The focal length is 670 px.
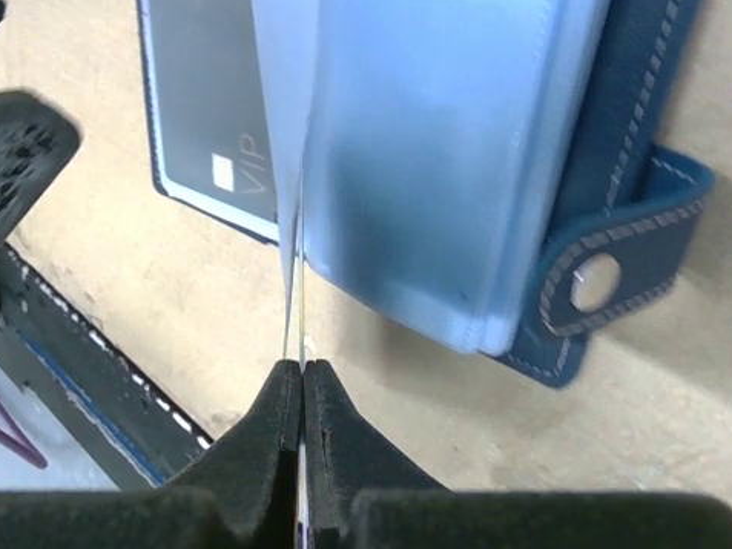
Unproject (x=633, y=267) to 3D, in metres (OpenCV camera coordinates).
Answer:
(0.045, -0.001, 0.117)

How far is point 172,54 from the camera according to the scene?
0.650 ft

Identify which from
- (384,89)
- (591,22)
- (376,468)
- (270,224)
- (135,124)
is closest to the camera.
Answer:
(376,468)

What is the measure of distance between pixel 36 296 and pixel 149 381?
0.349 ft

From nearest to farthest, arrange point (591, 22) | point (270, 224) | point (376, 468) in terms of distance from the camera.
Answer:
point (376, 468) → point (591, 22) → point (270, 224)

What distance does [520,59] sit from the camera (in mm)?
130

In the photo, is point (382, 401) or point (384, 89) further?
point (382, 401)

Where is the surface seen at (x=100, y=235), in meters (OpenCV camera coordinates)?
(-0.122, -0.018, 0.298)

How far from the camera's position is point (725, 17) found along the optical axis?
11.8cm

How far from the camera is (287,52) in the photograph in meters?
0.163

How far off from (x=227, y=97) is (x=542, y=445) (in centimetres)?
13.0

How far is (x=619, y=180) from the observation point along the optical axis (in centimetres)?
13.2

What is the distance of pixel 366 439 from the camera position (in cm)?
9.6

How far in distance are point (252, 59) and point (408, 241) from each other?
0.068m

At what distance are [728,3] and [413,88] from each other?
0.058 metres

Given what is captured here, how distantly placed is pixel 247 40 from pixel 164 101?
0.045 m

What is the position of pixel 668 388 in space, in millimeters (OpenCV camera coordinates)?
(66, 25, 150)

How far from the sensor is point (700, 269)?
13.6 centimetres

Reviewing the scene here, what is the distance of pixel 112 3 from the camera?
22.6cm

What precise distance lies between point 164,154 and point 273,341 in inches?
2.98

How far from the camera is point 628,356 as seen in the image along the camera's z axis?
6.03 inches

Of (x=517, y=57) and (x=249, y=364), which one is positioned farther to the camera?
(x=249, y=364)

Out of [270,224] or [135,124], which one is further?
[135,124]
